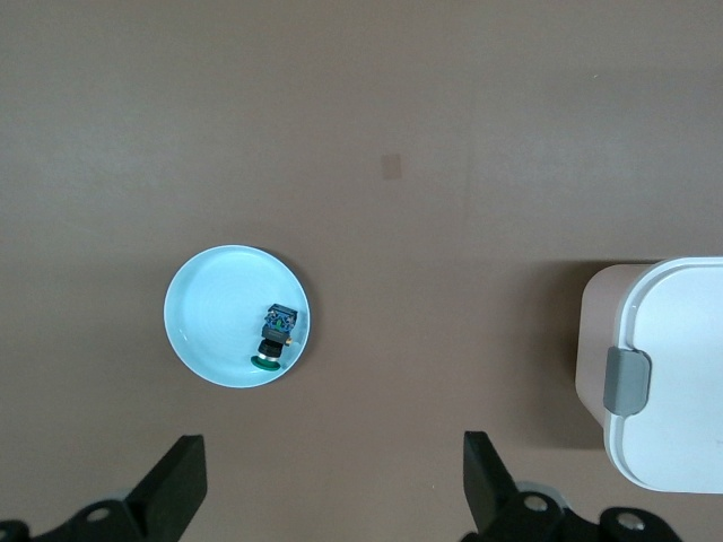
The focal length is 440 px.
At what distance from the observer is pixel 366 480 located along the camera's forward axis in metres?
0.59

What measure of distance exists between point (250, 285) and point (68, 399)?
29.9 cm

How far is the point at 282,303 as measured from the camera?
0.56 meters

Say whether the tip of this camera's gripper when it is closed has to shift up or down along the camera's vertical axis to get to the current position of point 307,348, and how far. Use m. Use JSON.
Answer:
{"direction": "down", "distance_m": 0.032}

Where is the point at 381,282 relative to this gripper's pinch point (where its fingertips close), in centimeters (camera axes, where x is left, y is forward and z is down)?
(-3.0, 38.9, -5.3)

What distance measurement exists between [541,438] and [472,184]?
34.7 centimetres

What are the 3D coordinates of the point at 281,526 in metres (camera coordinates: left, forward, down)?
(0.117, 0.606, 0.350)

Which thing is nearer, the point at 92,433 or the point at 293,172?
the point at 293,172

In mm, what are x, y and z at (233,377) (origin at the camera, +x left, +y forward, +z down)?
(171, 564, 132)

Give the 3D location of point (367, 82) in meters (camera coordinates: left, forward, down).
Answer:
(-0.003, 0.517, -0.229)

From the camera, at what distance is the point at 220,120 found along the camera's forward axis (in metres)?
0.53

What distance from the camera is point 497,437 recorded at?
1.904 feet

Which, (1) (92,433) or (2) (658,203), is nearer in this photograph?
(2) (658,203)

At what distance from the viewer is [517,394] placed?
22.48 inches

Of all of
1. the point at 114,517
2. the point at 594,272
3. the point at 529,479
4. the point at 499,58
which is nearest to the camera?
the point at 114,517

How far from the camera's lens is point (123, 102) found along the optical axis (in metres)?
0.53

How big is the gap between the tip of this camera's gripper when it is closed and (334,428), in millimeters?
443

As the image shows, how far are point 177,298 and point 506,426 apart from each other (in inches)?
18.04

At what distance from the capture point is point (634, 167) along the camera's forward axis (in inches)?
20.69

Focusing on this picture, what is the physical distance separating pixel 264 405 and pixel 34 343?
31.5 centimetres

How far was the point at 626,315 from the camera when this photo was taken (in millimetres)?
405

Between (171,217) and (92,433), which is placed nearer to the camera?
(171,217)

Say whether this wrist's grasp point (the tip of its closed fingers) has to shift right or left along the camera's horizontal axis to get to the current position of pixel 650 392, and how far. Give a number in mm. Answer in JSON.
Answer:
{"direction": "right", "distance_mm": 277}

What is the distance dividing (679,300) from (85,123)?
0.68m

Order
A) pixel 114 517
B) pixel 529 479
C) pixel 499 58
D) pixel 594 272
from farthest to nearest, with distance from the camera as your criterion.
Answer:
pixel 529 479
pixel 594 272
pixel 499 58
pixel 114 517

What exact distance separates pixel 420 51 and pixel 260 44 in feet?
0.62

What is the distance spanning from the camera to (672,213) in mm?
533
